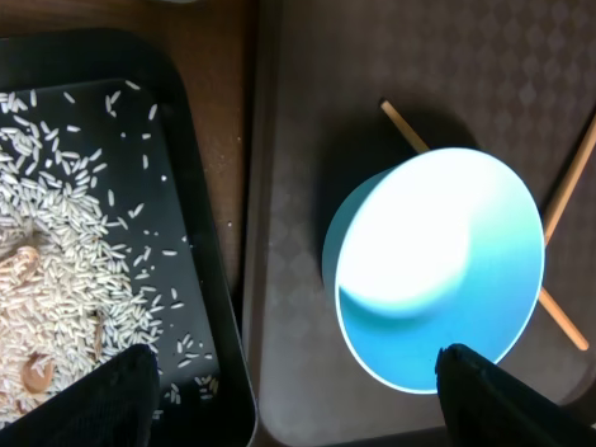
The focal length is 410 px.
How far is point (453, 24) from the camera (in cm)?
23.2
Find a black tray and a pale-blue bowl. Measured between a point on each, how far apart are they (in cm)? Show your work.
Black tray: pixel (77, 61), depth ≈ 16.3 cm
Pale-blue bowl: pixel (433, 266), depth ≈ 23.9 cm
Offset across the image ≈ 18.9 cm
Depth offset = 23.9 − 16.3 = 7.6 cm
Straight-line distance = √(offset across the image² + depth offset²) = √(18.9² + 7.6²) = 20.4 cm
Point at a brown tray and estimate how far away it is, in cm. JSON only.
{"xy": [491, 62], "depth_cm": 24.4}
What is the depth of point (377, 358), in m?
0.204
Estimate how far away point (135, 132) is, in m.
0.186
